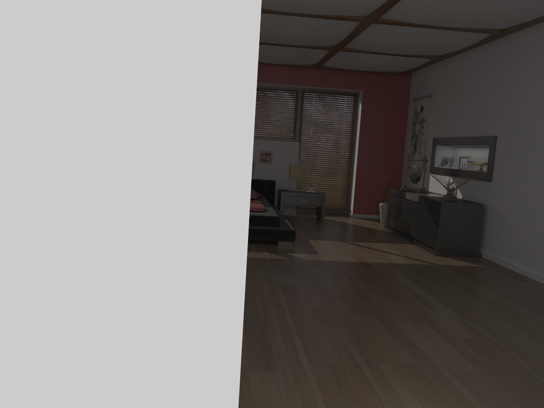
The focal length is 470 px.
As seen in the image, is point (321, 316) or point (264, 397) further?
point (321, 316)

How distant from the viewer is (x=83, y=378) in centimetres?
133

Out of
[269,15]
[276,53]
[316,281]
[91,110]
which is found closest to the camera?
[91,110]

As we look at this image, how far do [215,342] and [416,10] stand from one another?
3.72m

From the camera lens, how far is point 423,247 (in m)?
5.61

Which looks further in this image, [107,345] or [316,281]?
[316,281]

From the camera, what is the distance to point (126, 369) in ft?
4.40

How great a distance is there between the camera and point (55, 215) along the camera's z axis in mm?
1268

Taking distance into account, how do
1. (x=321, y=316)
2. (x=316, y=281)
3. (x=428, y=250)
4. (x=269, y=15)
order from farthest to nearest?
1. (x=428, y=250)
2. (x=269, y=15)
3. (x=316, y=281)
4. (x=321, y=316)

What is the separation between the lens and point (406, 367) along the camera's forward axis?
2453mm

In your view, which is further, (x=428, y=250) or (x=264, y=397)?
(x=428, y=250)

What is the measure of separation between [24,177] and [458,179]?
18.6 feet

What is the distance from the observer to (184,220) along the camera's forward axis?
1.30 metres

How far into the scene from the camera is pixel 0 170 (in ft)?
4.07

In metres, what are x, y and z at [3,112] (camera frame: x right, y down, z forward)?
(-0.70, -0.24, 1.22)

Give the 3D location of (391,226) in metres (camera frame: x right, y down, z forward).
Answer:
(1.72, 0.32, 6.75)

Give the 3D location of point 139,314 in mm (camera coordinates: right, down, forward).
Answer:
(-373, 310, 1324)

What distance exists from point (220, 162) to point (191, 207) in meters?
0.15

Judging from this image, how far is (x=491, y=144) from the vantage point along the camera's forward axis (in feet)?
17.4

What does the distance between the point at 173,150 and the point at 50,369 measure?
0.71 meters

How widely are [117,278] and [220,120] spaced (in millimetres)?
521

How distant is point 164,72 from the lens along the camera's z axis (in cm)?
125

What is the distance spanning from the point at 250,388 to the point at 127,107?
4.73 ft
